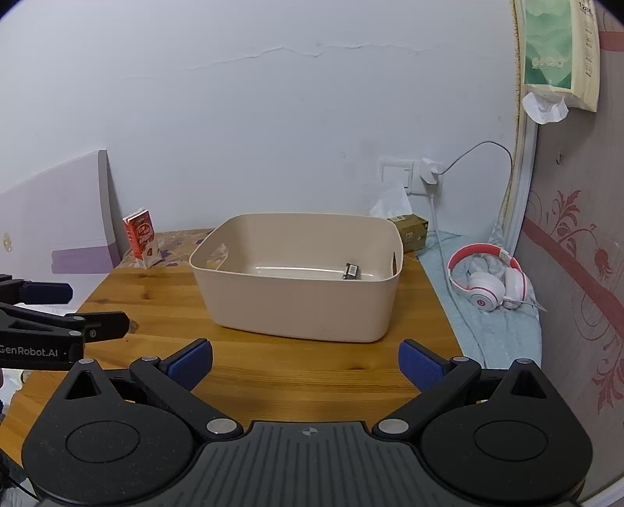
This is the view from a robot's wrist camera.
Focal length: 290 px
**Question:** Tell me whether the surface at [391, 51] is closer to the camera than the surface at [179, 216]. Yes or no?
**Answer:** Yes.

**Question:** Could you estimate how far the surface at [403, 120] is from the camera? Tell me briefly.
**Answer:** Around 610 mm.

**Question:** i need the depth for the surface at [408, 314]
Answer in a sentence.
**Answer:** It's 453 mm away.

